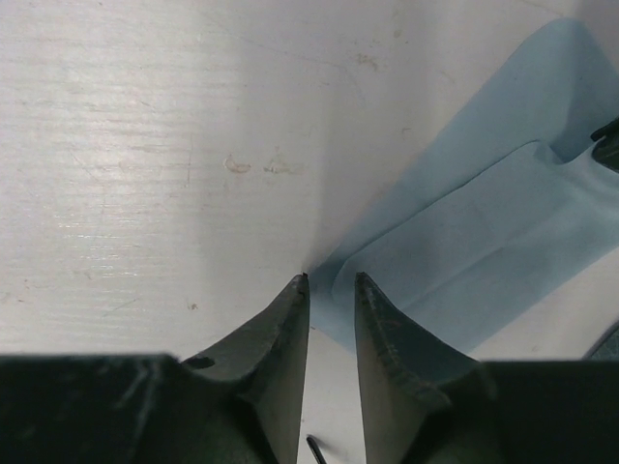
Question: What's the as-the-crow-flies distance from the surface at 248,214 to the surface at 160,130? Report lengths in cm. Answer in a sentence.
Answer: I'd say 3.8 cm.

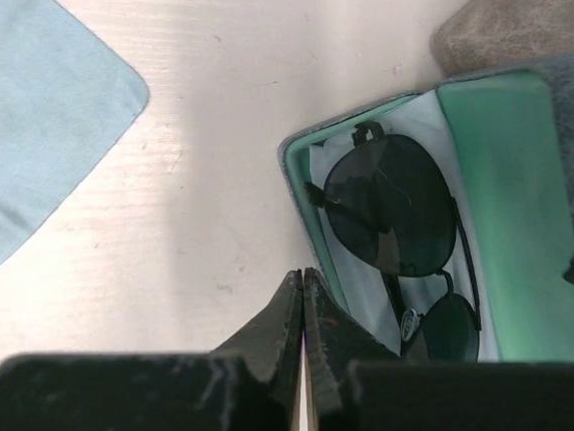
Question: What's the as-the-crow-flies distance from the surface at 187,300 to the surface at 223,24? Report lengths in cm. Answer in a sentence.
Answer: I'd say 11.5 cm.

